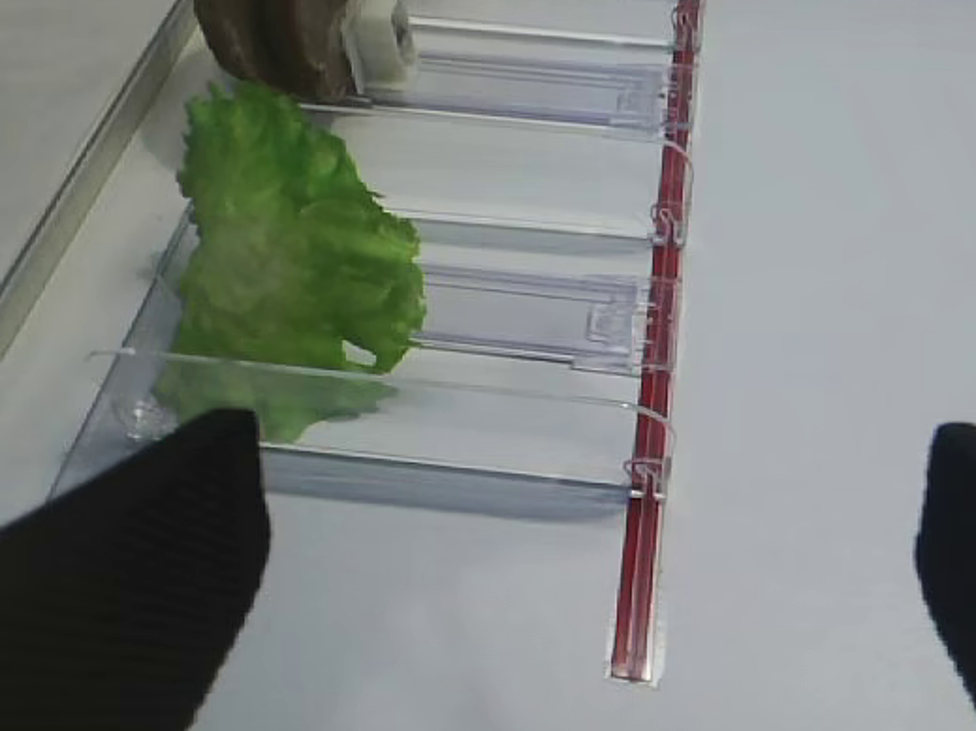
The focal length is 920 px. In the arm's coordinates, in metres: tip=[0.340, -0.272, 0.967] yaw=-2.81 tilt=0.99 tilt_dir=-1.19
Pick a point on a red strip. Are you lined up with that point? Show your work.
Red strip: at (649, 474)
Going straight down, the gripper lands at: (640, 709)
Offset right in the image ≈ 0.004 m
Offset up in the image ≈ 0.071 m
Image right, in the arm's axes = (cos(yaw), sin(yaw)) = (cos(-2.81), sin(-2.81)) = (-0.946, -0.326)
Image up, in the arm's axes = (-sin(yaw), cos(yaw)) = (0.326, -0.946)
Move = offset right × image right + offset up × image up = 0.004 × (-0.946, -0.326) + 0.071 × (0.326, -0.946) = (0.019, -0.068) m
New position = tip + move = (0.340, -0.272) + (0.019, -0.068) = (0.359, -0.340) m
Distance to move = √(0.019² + (-0.068)²) = 0.071 m
Lined up (within 0.02 m)? 0.071 ≥ 0.02, so no
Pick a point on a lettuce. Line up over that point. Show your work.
Lettuce: at (292, 254)
Going straight down, the gripper lands at: (640, 709)
Offset right in the image ≈ -0.102 m
Offset up in the image ≈ 0.116 m
Image right, in the arm's axes = (cos(yaw), sin(yaw)) = (cos(-2.81), sin(-2.81)) = (-0.946, -0.326)
Image up, in the arm's axes = (-sin(yaw), cos(yaw)) = (0.326, -0.946)
Move = offset right × image right + offset up × image up = -0.102 × (-0.946, -0.326) + 0.116 × (0.326, -0.946) = (0.134, -0.076) m
New position = tip + move = (0.340, -0.272) + (0.134, -0.076) = (0.474, -0.348) m
Distance to move = √(0.134² + (-0.076)²) = 0.154 m
Lined up before moving (within 0.02 m)? 0.154 ≥ 0.02, so no
